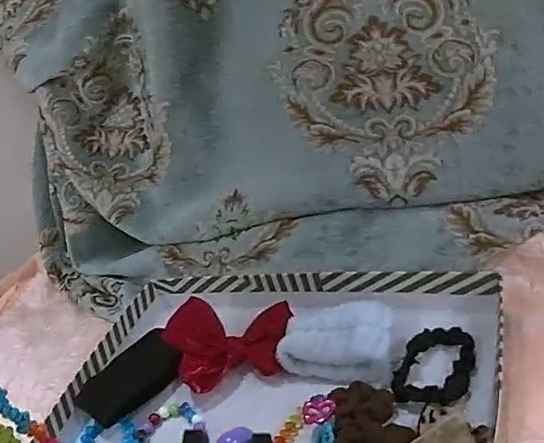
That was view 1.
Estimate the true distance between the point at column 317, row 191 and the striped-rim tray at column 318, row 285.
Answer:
Straight-line distance, the point at column 317, row 191 to the striped-rim tray at column 318, row 285: 10.0 centimeters.
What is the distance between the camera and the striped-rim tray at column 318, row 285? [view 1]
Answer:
The depth of the striped-rim tray at column 318, row 285 is 38.6 centimeters.
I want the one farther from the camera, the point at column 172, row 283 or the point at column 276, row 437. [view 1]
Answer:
Between the point at column 172, row 283 and the point at column 276, row 437, the one lying at greater depth is the point at column 172, row 283.
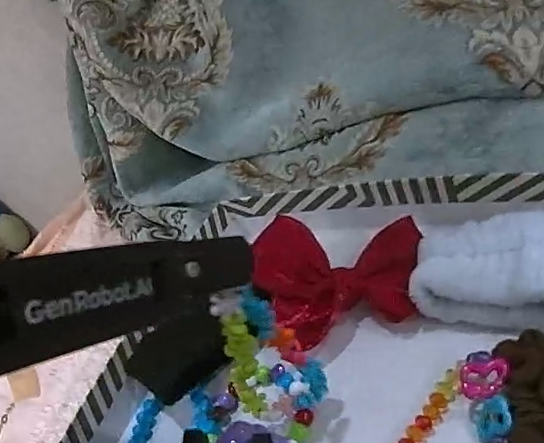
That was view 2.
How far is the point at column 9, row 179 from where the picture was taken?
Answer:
The point at column 9, row 179 is at a depth of 73.7 centimeters.
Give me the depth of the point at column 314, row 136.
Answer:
Along the camera's viewing axis, the point at column 314, row 136 is 38.5 centimeters out.
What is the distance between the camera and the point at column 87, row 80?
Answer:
Measured from the camera, the point at column 87, row 80 is 45.2 centimeters away.
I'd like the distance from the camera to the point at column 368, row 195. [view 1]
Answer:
The range from the camera to the point at column 368, row 195 is 43.0 centimeters.
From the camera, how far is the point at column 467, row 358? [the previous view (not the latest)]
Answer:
The point at column 467, row 358 is at a depth of 29.0 centimeters.
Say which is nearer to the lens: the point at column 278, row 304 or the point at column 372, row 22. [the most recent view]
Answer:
Of the point at column 278, row 304 and the point at column 372, row 22, the one in front from the camera's view is the point at column 278, row 304.
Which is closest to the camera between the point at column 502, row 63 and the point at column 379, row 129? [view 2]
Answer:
Out of the point at column 502, row 63 and the point at column 379, row 129, closest to the camera is the point at column 502, row 63.
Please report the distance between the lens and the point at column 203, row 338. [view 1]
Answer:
Looking through the camera, the point at column 203, row 338 is about 36.8 centimeters away.
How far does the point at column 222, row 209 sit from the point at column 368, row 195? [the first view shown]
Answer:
Measured in 3D, the distance from the point at column 368, row 195 to the point at column 222, row 209 is 15.6 centimeters.
